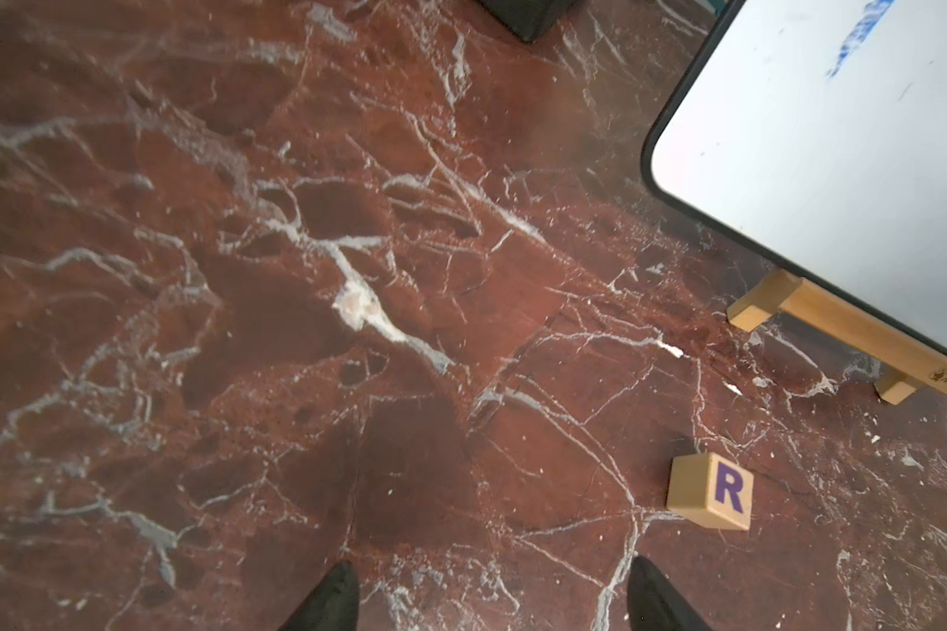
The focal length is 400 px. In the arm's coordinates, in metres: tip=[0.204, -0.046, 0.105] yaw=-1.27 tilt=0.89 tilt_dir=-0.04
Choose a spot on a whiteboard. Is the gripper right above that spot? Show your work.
Whiteboard: at (862, 126)
Where the gripper would land: (409, 542)
Offset right in the image ≈ 0.194 m
Offset up in the image ≈ 0.183 m
Image right, in the arm's axes = (cos(yaw), sin(yaw)) = (cos(-1.27), sin(-1.27)) = (0.296, -0.955)
Image up, in the arm's axes = (-sin(yaw), cos(yaw)) = (0.955, 0.296)
Move = offset right × image right + offset up × image up = 0.194 × (0.296, -0.955) + 0.183 × (0.955, 0.296) = (0.232, -0.131) m
New position = tip + move = (0.204, -0.046) + (0.232, -0.131) = (0.436, -0.177) m
Distance to move = √(0.232² + (-0.131)²) = 0.266 m
Lined up (within 0.02 m)? 0.266 ≥ 0.02, so no
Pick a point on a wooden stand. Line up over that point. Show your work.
Wooden stand: at (918, 366)
Where the gripper would land: (409, 542)
Offset right in the image ≈ 0.323 m
Offset up in the image ≈ 0.094 m
Image right, in the arm's axes = (cos(yaw), sin(yaw)) = (cos(-1.27), sin(-1.27)) = (0.296, -0.955)
Image up, in the arm's axes = (-sin(yaw), cos(yaw)) = (0.955, 0.296)
Move = offset right × image right + offset up × image up = 0.323 × (0.296, -0.955) + 0.094 × (0.955, 0.296) = (0.185, -0.281) m
New position = tip + move = (0.204, -0.046) + (0.185, -0.281) = (0.389, -0.327) m
Distance to move = √(0.185² + (-0.281)²) = 0.336 m
Already lined up (within 0.02 m)? 0.336 ≥ 0.02, so no
